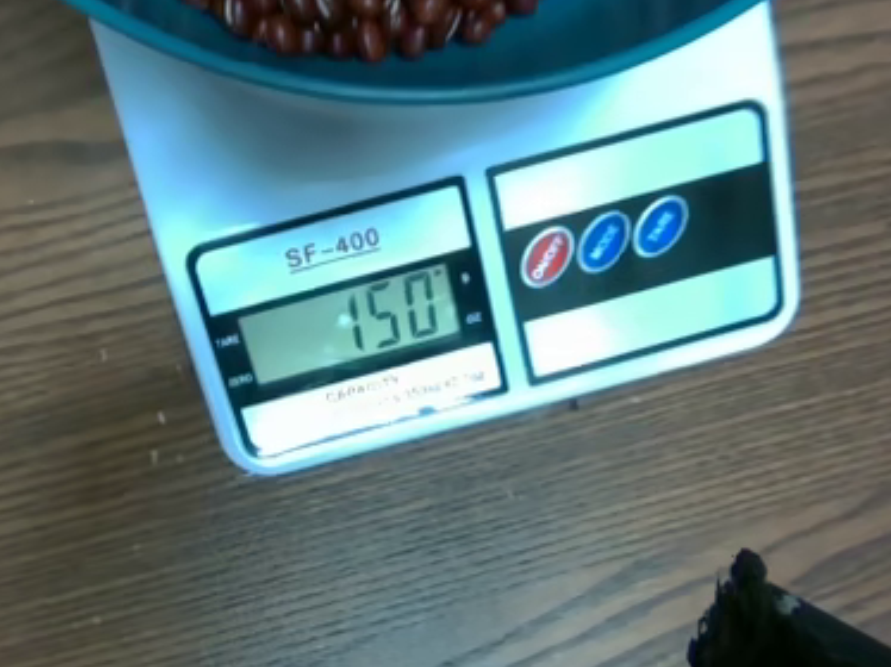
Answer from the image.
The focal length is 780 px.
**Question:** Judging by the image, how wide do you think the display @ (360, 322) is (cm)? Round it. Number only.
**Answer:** 2

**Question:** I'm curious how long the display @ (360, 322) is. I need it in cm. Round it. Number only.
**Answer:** 5

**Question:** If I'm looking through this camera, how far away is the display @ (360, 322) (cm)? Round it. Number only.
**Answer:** 19

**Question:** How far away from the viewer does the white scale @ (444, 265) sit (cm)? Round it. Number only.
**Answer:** 19

